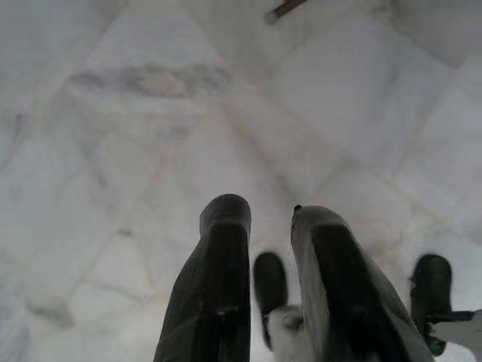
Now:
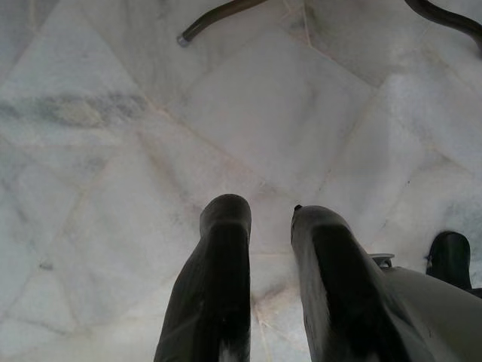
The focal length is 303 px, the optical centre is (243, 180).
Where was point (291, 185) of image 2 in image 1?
[373, 159]
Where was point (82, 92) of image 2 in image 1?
[167, 63]
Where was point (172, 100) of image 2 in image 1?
[258, 74]
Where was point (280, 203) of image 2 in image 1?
[362, 175]
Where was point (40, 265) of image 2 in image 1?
[118, 231]
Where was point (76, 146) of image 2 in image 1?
[159, 115]
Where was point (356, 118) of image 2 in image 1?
[436, 97]
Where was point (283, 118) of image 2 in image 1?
[365, 94]
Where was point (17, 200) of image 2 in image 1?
[97, 166]
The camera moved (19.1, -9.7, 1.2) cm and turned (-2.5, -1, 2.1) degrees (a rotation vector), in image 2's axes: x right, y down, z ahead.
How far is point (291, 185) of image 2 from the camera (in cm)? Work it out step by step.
Same point in image 1: (373, 159)
Lens distortion: small
Without the rotation = (373, 159) rotated by (2.5, 1, -2.1) degrees = (379, 141)
Parallax in x = 379 − 291 = 88 px
Pixels from centre = 379 − 243 = 136 px
Depth = (focal length × move right − pixels from centre × move ahead) / parallax = (303 × 19.1 − 136 × 1.2) / 88 = (5787.3 − 163.2) / 88 = 5624.1 / 88 = 63.9 cm
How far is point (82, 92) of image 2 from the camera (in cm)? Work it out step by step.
Same point in image 1: (167, 63)
Lens distortion: small
Without the rotation = (167, 63) rotated by (2.5, 1, -2.1) degrees = (167, 51)
Parallax in x = 167 − 82 = 85 px
Pixels from centre = 167 − 243 = -76 px
Depth = (focal length × move right − pixels from centre × move ahead) / parallax = (303 × 19.1 − (-76) × 1.2) / 85 = (5787.3 − (-91.2)) / 85 = 5878.5 / 85 = 69.2 cm
